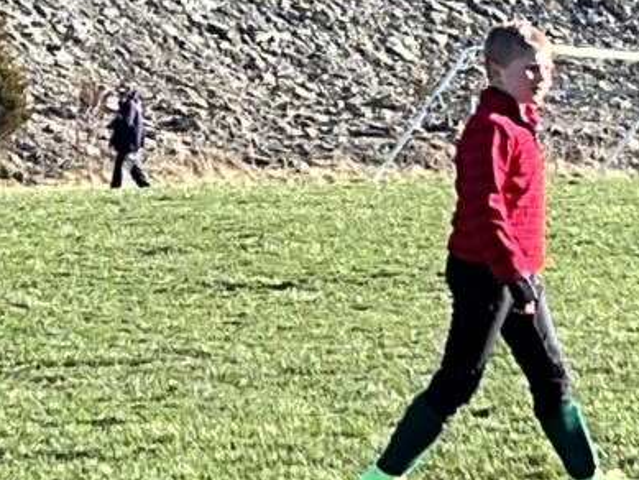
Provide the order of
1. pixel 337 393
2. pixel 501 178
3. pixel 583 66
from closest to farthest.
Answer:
pixel 501 178, pixel 337 393, pixel 583 66

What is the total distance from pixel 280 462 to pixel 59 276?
34.3 feet

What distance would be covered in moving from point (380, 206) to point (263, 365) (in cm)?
1548

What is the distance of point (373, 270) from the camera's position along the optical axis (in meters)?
20.9

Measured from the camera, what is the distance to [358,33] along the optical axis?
48353mm

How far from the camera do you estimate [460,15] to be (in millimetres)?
50220

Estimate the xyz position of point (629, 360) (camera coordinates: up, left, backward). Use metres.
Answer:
(-0.76, -1.95, -14.30)

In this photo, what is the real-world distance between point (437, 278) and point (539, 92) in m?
11.7

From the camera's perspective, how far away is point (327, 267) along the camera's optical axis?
21.2 m

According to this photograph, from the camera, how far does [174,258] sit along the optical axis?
22.2 m

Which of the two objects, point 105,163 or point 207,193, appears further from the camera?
point 105,163

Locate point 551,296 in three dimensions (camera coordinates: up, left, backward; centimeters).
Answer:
(-46, -189, -1867)

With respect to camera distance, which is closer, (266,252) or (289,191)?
(266,252)

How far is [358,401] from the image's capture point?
12597 millimetres

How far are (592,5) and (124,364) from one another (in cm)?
3854

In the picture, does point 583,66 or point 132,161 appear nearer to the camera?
point 132,161

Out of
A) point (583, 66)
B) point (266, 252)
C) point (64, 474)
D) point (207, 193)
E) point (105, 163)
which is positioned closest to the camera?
point (64, 474)

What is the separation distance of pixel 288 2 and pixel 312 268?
92.6 ft

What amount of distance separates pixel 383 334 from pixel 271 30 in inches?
1264

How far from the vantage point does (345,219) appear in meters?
27.0

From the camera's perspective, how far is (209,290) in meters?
19.4

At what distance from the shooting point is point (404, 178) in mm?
40421

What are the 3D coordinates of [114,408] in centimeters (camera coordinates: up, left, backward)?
(-92, 112, -1246)
